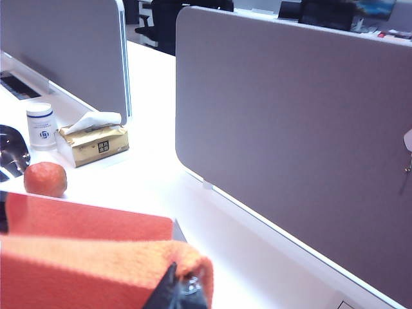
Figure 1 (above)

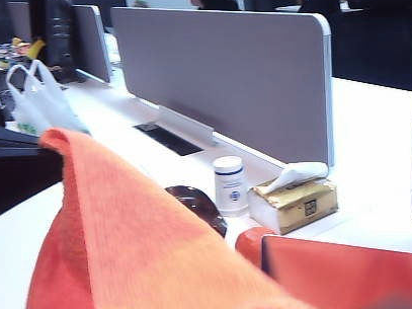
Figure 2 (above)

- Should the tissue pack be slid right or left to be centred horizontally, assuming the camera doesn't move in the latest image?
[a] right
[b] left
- [b] left
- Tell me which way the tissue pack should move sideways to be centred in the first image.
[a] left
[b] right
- [b] right
